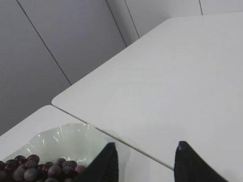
* **the plate at column 69, row 139 side relative to gripper (left/right):** left
* **remaining fingertip advance to the plate at column 69, row 139:** 259 millimeters
